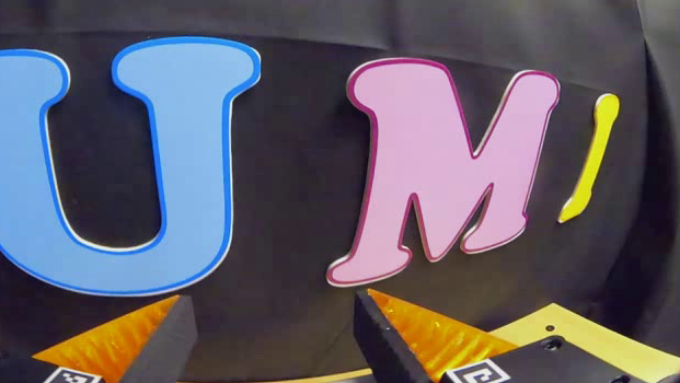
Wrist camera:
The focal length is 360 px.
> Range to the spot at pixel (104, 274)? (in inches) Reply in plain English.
Looking through the camera, the spot at pixel (104, 274) is about 12.3 inches away.
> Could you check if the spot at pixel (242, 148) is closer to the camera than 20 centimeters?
No.
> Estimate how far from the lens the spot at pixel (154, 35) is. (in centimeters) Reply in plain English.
From the viewpoint of this photo, the spot at pixel (154, 35) is 24.2 centimeters away.
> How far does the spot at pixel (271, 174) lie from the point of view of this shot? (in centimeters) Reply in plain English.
Relative to the camera, the spot at pixel (271, 174) sits at a depth of 33.6 centimeters.
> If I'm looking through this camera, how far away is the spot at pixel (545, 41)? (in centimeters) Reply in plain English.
The spot at pixel (545, 41) is at a depth of 42.2 centimeters.
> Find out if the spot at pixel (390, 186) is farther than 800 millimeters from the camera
No.
